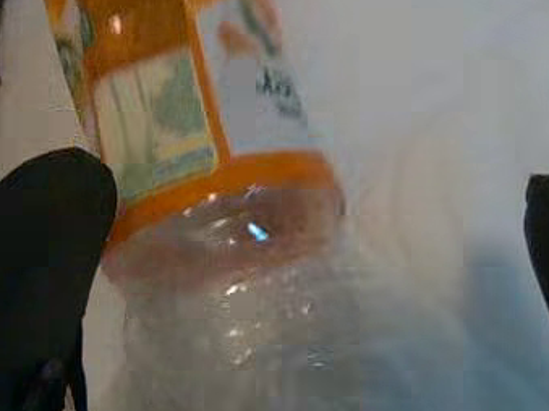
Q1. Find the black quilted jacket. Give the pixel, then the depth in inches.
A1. I don't see any black quilted jacket in this image.

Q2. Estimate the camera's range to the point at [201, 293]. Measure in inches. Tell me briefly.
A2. Along the camera's viewing axis, the point at [201, 293] is 5.3 in out.

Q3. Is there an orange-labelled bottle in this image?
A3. Yes

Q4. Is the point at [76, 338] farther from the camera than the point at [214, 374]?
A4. No

